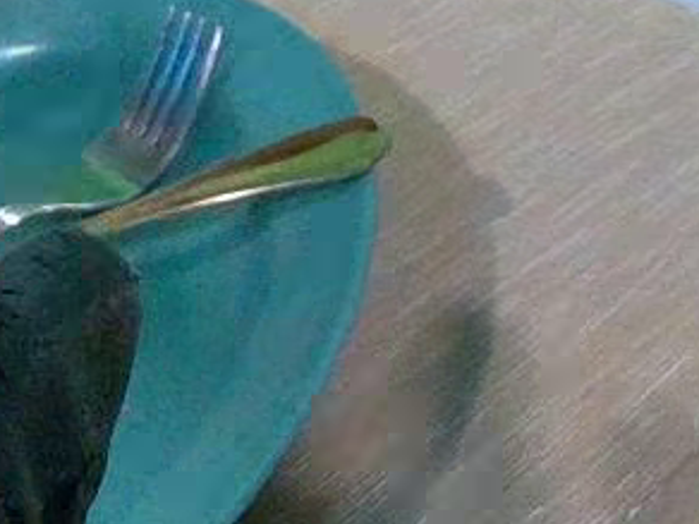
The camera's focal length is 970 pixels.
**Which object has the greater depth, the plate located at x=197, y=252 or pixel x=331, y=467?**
the plate located at x=197, y=252

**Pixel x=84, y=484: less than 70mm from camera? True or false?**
false

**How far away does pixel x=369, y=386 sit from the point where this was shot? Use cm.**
~20.3cm

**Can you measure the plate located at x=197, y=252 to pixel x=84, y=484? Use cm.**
~13.6cm

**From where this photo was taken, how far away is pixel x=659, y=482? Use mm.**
~178mm

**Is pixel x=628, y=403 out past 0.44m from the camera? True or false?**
false

